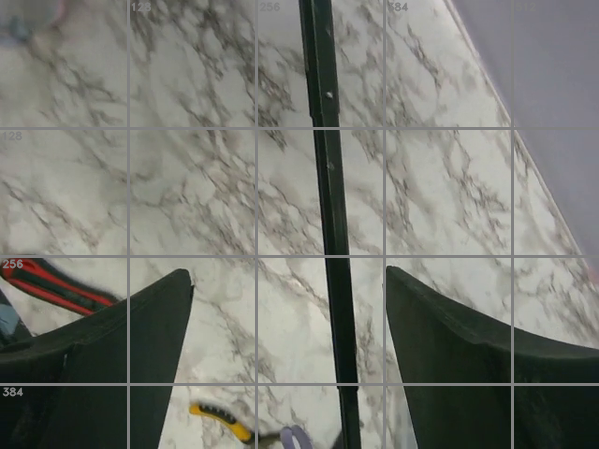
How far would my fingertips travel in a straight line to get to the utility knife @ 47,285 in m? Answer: About 0.401 m
